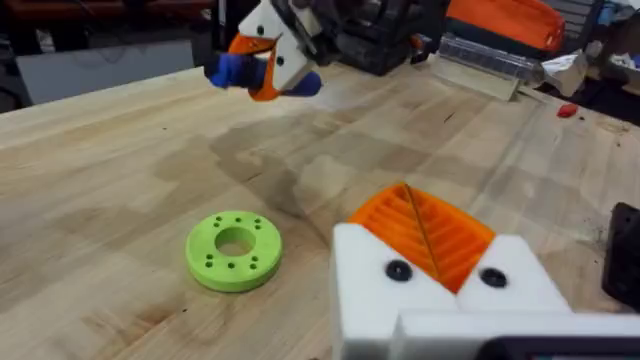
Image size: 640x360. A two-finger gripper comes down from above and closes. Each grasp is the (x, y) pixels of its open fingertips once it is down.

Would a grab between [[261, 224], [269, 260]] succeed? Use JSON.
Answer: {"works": false, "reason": "finger_hits_object"}

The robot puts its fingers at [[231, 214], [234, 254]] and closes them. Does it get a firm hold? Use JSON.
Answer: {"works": true}

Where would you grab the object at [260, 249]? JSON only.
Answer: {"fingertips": [[235, 253], [290, 251]]}

